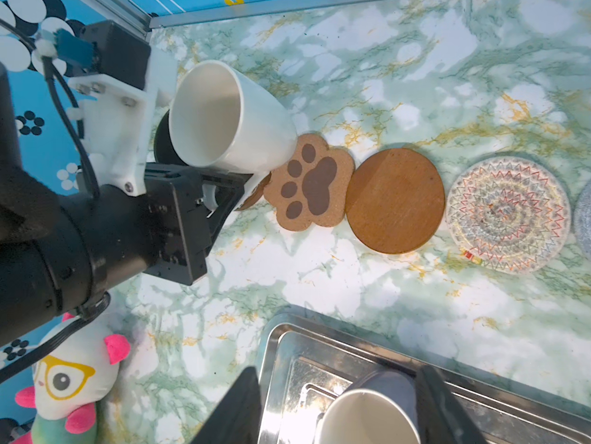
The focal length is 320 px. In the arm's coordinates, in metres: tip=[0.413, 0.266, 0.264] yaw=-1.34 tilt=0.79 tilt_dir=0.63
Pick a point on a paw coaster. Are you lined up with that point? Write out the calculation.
Paw coaster: at (309, 185)
Where the gripper would land if lowered straight down: (421, 319)
Offset right in the picture ≈ -0.126 m
Offset up in the picture ≈ 0.143 m
Picture right, in the arm's axes = (cos(yaw), sin(yaw)) = (cos(-1.34), sin(-1.34)) = (0.229, -0.973)
Picture up, in the arm's axes = (-sin(yaw), cos(yaw)) = (0.973, 0.229)
Move = offset right × picture right + offset up × picture up = -0.126 × (0.229, -0.973) + 0.143 × (0.973, 0.229) = (0.110, 0.155) m
New position = tip + move = (0.413, 0.266) + (0.110, 0.155) = (0.523, 0.421) m
Length of the move = √(0.110² + 0.155²) = 0.190 m
Lined up (within 0.02 m)? 0.190 ≥ 0.02, so no
